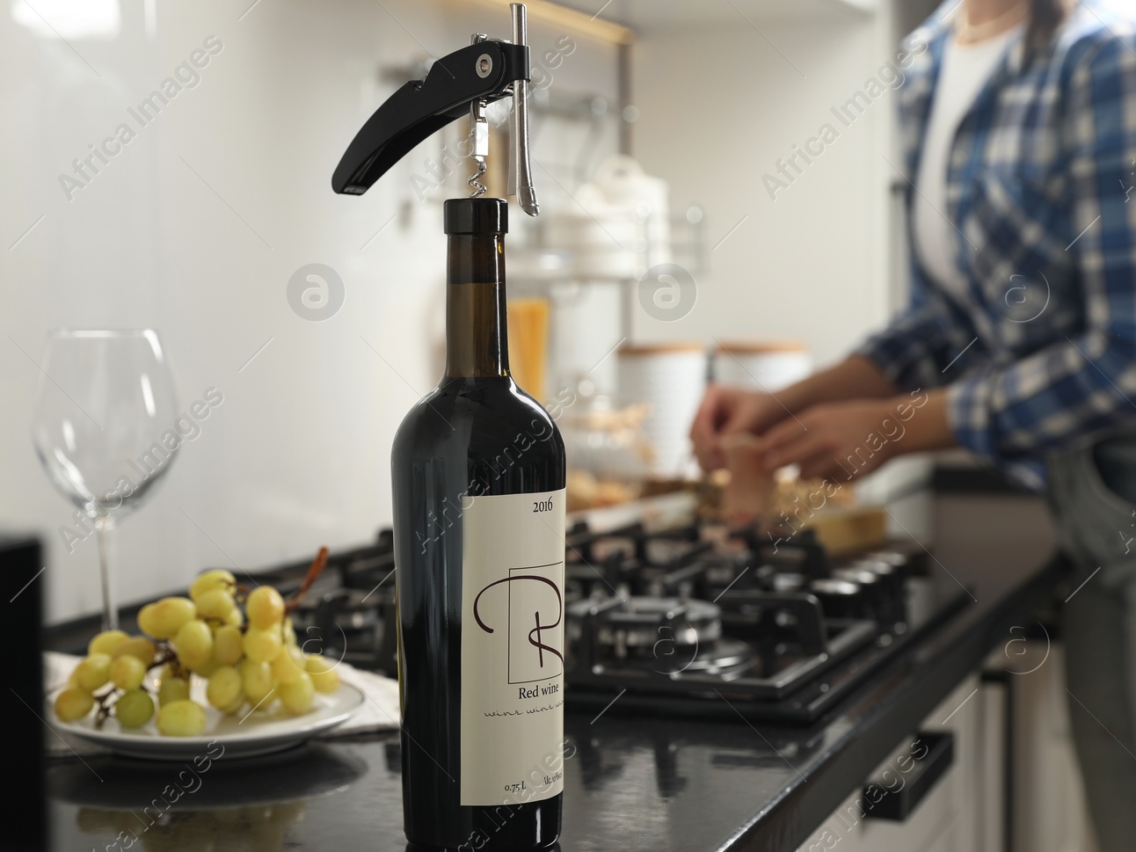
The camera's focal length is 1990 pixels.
Query: which one closer to camera, the dark glass bottle at (482, 530) or the green grape bunch?
a) the green grape bunch b) the dark glass bottle
Result: b) the dark glass bottle
Query: How much distance lies between the gas stove at (677, 618) and the green grape bunch at (200, 649), point to point?
a) 0.68 m b) 1.31 m c) 0.35 m d) 0.18 m
Result: c) 0.35 m
Query: Find the depth of the wine glass at (105, 428).
a) 2.14 m b) 1.37 m
Result: b) 1.37 m
Query: Can you tell how far the gas stove at (677, 618) is from the camera?
a) 0.96 m b) 0.49 m c) 1.35 m d) 0.68 m
Result: c) 1.35 m
Query: Distance of the white plate from the lens?
a) 0.74 m b) 0.47 m c) 1.16 m
Result: c) 1.16 m
